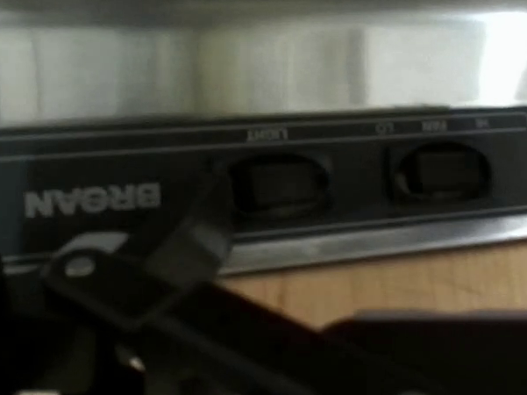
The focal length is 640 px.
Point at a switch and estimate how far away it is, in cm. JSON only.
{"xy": [279, 183], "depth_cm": 15.3}
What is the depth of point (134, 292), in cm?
10.7
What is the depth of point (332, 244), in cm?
15.9
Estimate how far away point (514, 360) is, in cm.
8.7
